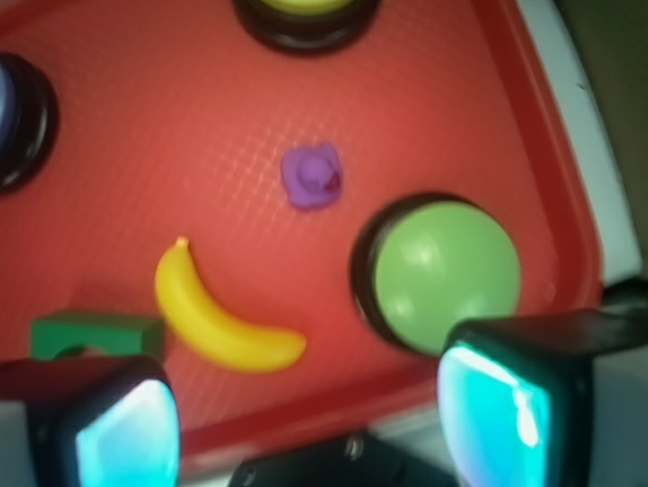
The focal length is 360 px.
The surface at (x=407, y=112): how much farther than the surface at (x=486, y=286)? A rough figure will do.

approximately 3 cm

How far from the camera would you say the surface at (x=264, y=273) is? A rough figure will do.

approximately 20 cm

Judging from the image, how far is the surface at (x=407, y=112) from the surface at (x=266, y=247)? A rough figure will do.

approximately 11 cm

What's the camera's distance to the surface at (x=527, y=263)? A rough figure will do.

approximately 21 cm

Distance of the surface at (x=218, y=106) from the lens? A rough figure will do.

approximately 20 cm

